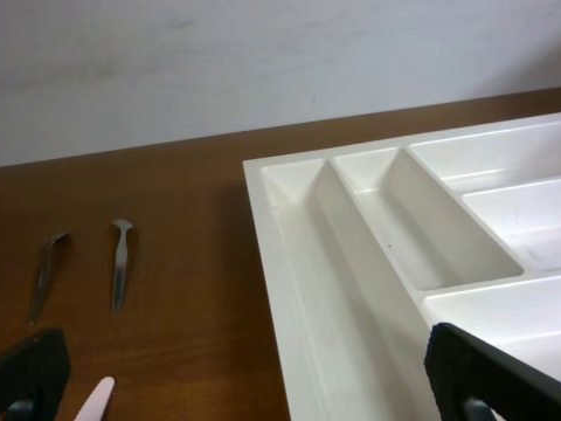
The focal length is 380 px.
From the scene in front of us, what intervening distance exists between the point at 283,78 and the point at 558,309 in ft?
1.444

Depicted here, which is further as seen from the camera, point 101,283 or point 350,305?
point 101,283

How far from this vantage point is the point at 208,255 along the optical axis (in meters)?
0.367

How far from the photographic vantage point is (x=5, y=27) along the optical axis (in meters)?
0.465

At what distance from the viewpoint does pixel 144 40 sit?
1.657 ft

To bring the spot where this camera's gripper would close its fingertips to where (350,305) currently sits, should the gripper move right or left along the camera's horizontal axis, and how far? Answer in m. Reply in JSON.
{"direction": "right", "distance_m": 0.064}

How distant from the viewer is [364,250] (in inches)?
12.93

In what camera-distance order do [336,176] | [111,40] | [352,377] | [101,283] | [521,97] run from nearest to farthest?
[352,377], [101,283], [336,176], [111,40], [521,97]

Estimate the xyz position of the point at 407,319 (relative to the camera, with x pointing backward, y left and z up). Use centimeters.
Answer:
(-27.2, -8.8, -7.6)

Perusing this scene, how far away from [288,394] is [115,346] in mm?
157

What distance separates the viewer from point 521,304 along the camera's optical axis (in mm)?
265

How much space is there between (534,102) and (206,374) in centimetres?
63.1

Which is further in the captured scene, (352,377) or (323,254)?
(323,254)

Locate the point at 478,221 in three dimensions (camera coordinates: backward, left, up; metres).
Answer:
(-0.320, -0.160, -0.009)

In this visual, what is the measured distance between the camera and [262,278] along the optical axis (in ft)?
1.106

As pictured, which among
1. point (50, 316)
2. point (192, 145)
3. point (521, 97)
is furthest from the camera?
point (521, 97)

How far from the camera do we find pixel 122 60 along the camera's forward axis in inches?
20.21

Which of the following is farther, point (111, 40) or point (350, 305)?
point (111, 40)

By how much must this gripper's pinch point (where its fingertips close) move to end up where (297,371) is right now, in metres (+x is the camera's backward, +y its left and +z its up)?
(-0.118, -0.018, -0.056)

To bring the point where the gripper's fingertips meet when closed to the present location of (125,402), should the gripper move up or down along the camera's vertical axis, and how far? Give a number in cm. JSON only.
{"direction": "down", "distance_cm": 9.7}

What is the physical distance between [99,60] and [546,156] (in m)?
0.577

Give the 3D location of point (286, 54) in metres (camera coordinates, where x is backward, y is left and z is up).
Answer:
(-0.553, -0.008, 0.226)

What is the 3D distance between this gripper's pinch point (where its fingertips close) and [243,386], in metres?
0.184

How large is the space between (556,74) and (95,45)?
2.336 feet

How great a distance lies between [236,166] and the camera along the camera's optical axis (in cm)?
51.3

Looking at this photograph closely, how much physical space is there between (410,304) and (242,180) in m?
0.275

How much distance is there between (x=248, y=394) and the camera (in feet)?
0.826
